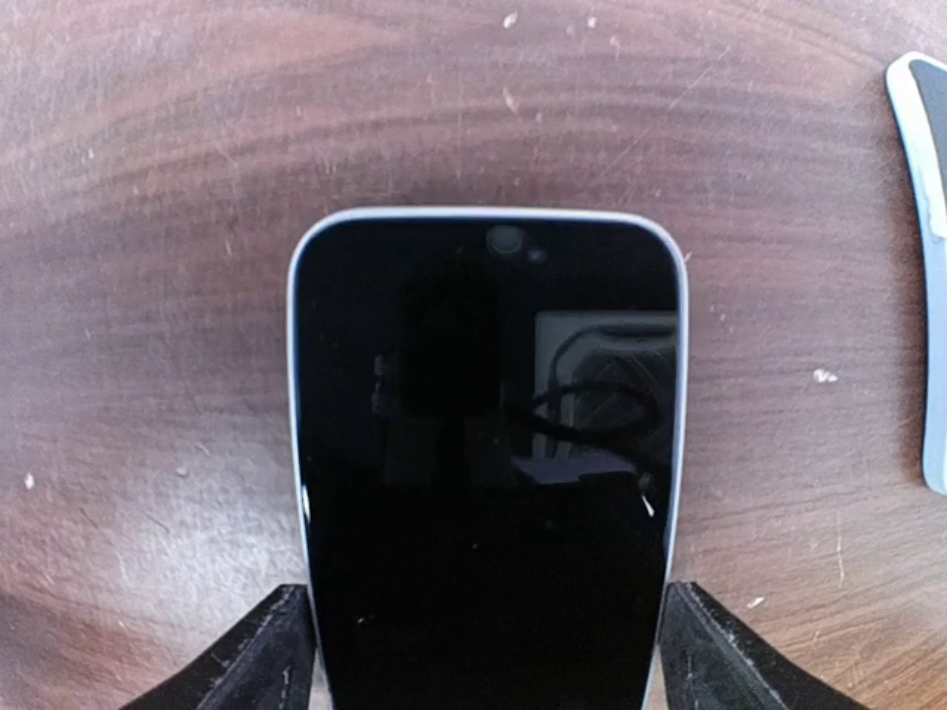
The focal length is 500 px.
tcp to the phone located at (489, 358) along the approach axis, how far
0.6 in.
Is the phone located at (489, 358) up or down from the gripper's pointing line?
Up.
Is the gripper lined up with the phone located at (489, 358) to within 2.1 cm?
No.
